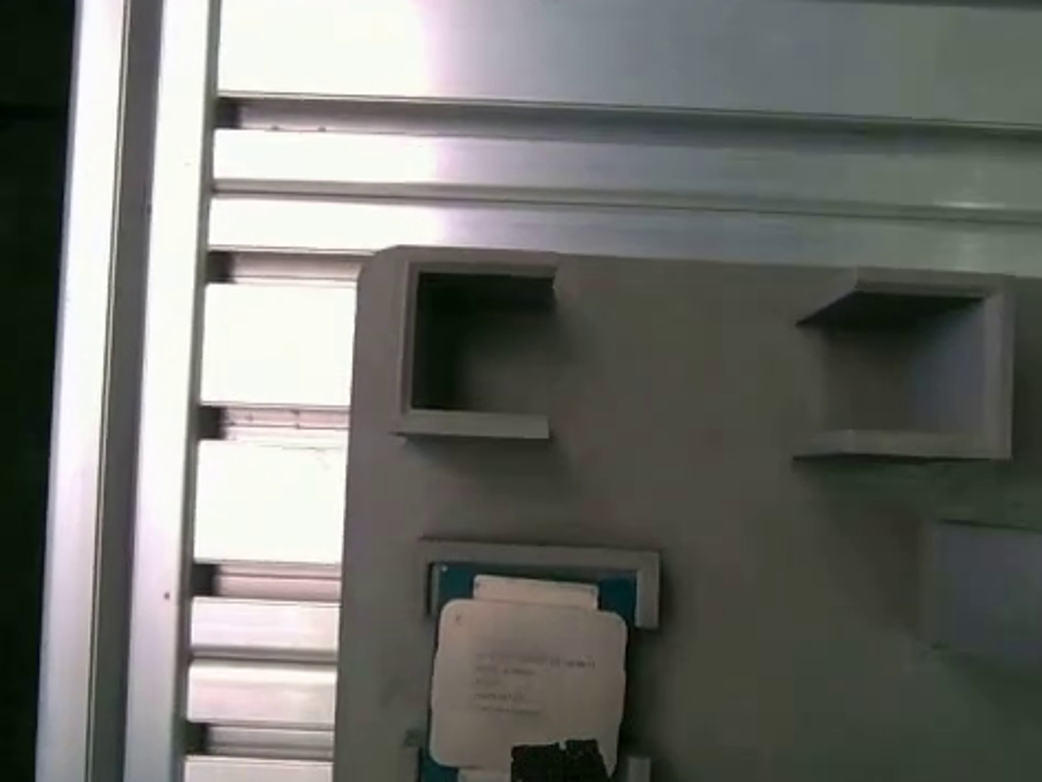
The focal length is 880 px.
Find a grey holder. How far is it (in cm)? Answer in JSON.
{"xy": [915, 342], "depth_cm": 20.7}
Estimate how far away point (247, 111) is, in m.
0.226
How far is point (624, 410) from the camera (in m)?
0.215
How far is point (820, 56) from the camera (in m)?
0.224
